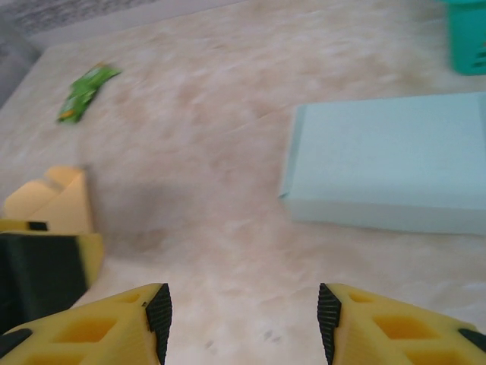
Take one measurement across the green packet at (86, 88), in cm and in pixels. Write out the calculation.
True size ≈ 12.7 cm
Opposite edges: (59, 121), (107, 65)
Apparent size = √((107 - 59)² + (121 - 65)²) = 74 px
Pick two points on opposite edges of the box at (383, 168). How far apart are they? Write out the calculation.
True size ≈ 10.9 cm
Opposite edges: (383, 99), (383, 228)
Apparent size = 228 - 99 = 129 px
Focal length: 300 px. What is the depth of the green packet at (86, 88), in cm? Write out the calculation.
Distance from the camera = focal length × true size / apparent size = 300 × 12.7 / 74 = 51.5 cm
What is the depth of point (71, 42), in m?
0.67
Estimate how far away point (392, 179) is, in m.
0.22
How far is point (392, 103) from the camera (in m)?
0.25
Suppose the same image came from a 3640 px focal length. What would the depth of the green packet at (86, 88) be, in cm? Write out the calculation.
Distance from the camera = focal length × true size / apparent size = 3640 × 12.7 / 74 = 624.7 cm
